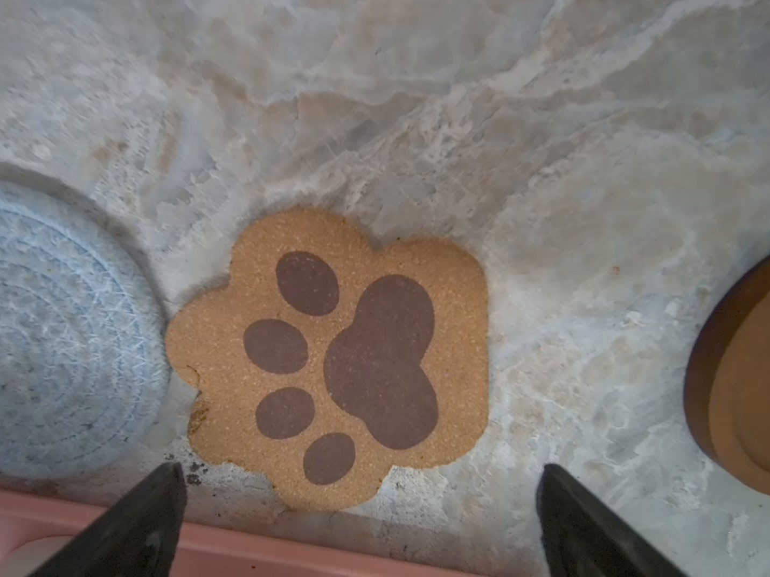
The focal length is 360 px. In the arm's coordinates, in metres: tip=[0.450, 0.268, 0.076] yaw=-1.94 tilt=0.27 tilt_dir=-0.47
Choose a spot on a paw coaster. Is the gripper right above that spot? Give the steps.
Paw coaster: at (334, 356)
Where the gripper would land: (344, 391)
Gap right in the picture: about -0.004 m
Gap up in the picture: about 0.014 m
Picture right, in the arm's axes = (cos(yaw), sin(yaw)) = (cos(-1.94), sin(-1.94)) = (-0.361, -0.933)
Picture up, in the arm's axes = (-sin(yaw), cos(yaw)) = (0.933, -0.361)
Move = gap right * picture right + gap up * picture up = -0.004 * (-0.361, -0.933) + 0.014 * (0.933, -0.361) = (0.015, -0.001) m
New position = tip + move = (0.450, 0.268) + (0.015, -0.001) = (0.465, 0.267) m
Distance to move = sqrt(0.015^2 + (-0.001)^2) = 0.015 m
Lined up (within 0.02 m)? 0.015 < 0.02, so yes
